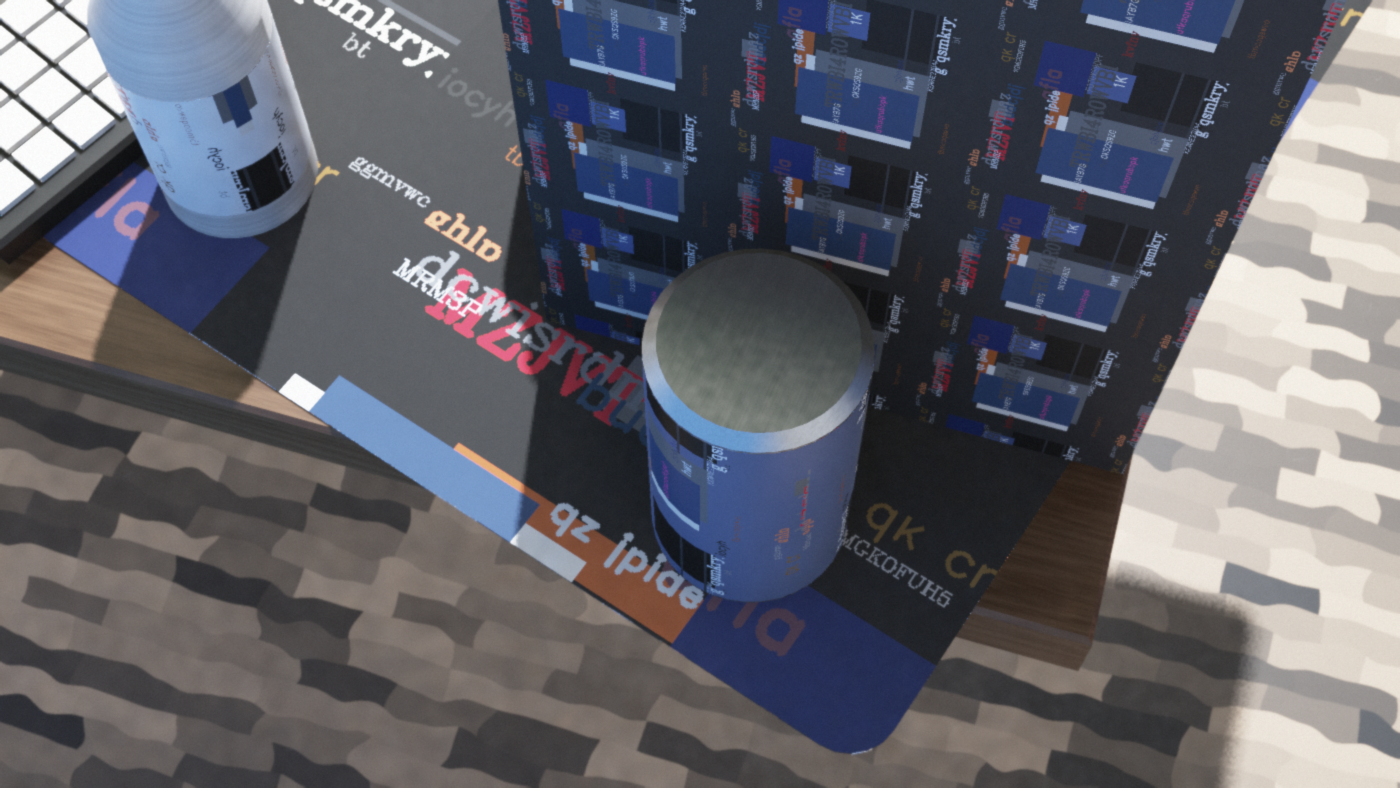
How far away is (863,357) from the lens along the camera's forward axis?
52.1cm

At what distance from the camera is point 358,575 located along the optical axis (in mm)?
1375

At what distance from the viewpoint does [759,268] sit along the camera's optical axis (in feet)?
1.750

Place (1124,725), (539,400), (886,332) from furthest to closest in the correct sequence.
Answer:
(1124,725)
(539,400)
(886,332)

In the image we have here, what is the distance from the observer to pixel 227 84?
61.0 cm

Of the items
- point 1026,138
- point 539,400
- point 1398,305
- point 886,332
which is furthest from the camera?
point 1398,305

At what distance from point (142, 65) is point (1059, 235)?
0.295 metres

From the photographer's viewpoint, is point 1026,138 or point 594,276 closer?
point 1026,138

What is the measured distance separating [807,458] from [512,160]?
23.0 centimetres

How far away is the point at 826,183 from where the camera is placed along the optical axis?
53.8 centimetres

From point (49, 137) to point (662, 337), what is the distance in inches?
11.40

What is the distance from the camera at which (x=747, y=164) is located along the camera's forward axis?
1.776ft

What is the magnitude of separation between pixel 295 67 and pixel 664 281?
199mm

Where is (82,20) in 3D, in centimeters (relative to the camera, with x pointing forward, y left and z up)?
(70.8, 23.5, 14.2)

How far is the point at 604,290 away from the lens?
0.633m

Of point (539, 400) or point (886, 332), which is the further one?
point (539, 400)

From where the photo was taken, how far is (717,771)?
130.6 cm

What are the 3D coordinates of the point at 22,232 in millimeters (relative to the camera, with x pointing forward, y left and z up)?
(670, 244, 58)

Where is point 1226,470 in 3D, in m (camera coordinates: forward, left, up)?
(1.413, -0.400, -0.058)

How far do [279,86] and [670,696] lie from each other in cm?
77.5

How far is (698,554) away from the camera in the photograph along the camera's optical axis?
0.588m

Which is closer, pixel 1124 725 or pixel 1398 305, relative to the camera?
pixel 1124 725
